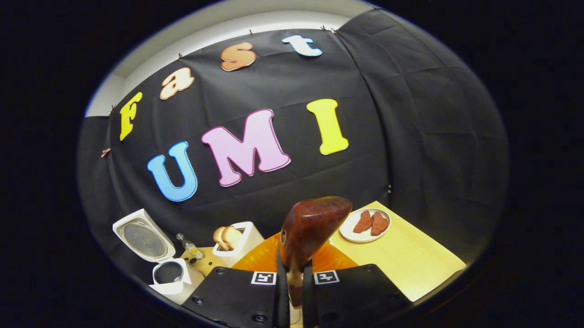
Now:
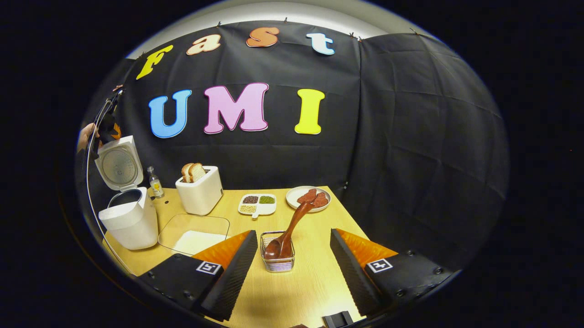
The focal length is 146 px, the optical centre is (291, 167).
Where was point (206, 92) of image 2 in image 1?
[204, 139]
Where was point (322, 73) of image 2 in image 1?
[322, 77]
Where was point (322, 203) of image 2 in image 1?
[383, 226]
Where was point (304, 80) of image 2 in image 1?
[307, 92]
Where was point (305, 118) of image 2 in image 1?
[327, 135]
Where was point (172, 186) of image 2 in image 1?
[210, 245]
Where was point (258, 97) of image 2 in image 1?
[266, 128]
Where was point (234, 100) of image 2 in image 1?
[240, 140]
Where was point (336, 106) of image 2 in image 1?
[353, 110]
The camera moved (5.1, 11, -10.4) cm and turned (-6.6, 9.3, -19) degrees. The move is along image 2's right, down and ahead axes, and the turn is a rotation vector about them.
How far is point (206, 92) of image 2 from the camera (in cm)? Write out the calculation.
In image 1: (204, 139)
Lens distortion: too large to triangulate
Depth by eye ≈ 58.6 cm
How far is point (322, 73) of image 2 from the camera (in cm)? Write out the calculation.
In image 1: (322, 77)
Lens distortion: too large to triangulate
Depth by eye ≈ 71.2 cm
